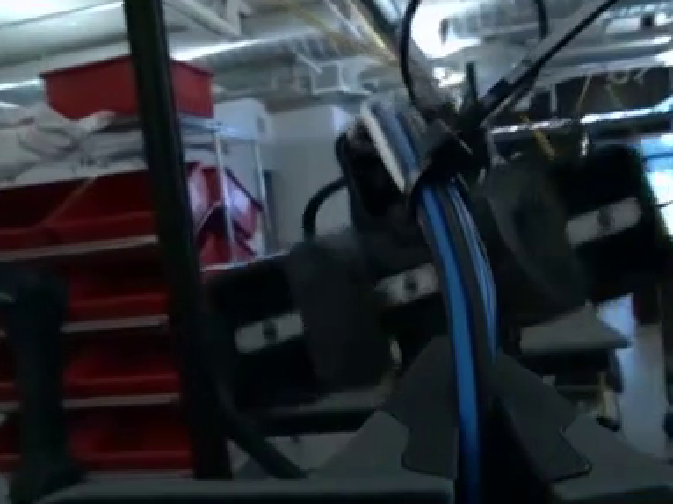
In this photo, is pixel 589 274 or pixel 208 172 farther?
pixel 208 172

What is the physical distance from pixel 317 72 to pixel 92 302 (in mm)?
3586

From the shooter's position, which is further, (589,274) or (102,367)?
(102,367)

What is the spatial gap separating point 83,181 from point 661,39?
4.516 metres

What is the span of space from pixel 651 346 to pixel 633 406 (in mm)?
827

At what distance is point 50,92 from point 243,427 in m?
2.283

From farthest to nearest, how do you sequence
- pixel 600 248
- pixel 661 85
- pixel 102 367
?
1. pixel 661 85
2. pixel 102 367
3. pixel 600 248

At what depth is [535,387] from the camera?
77mm

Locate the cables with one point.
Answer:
(454, 334)

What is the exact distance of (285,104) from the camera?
5161mm

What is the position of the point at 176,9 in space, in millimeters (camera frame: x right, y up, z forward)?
(-1179, 1816, 4429)

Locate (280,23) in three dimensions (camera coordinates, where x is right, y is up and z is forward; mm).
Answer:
(-450, 1897, 4814)

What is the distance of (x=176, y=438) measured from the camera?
84.89 inches

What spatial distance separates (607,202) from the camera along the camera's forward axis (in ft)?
0.716

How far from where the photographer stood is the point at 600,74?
15.164ft

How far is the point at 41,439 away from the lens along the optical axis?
2.638 ft

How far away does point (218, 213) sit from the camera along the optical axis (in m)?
2.704

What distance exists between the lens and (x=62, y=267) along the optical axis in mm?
2375
